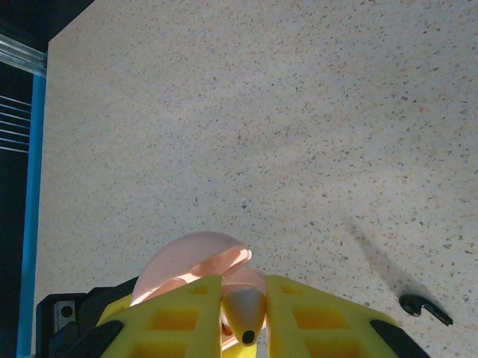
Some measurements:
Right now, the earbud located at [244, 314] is 1.4cm from the gripper tips.
